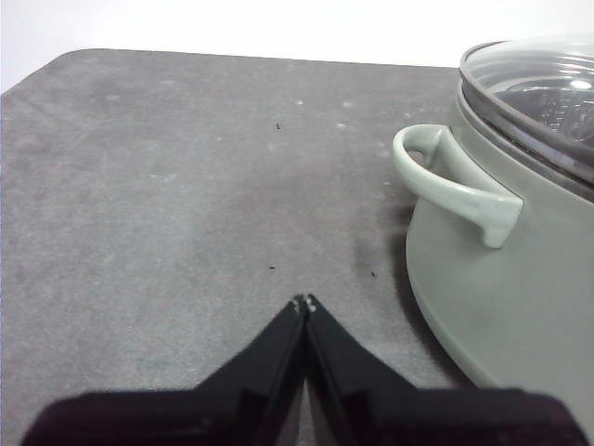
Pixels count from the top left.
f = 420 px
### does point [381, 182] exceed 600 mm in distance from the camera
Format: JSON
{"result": false}

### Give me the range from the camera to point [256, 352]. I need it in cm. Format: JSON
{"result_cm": 9.3}

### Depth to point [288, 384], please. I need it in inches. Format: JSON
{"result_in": 3.7}

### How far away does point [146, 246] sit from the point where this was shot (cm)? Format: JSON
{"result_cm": 30.7}

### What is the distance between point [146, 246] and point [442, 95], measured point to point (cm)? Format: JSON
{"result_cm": 48.7}

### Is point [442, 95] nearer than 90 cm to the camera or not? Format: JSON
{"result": true}

